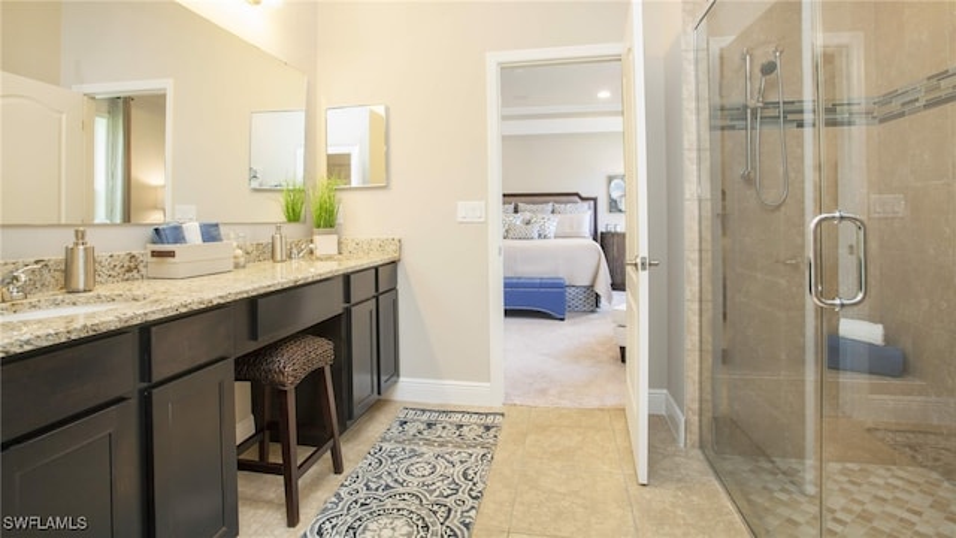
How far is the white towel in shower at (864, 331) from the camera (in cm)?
194.8
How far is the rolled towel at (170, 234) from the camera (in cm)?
176.7
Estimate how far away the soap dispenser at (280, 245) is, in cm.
250.8
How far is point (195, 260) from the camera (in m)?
1.743
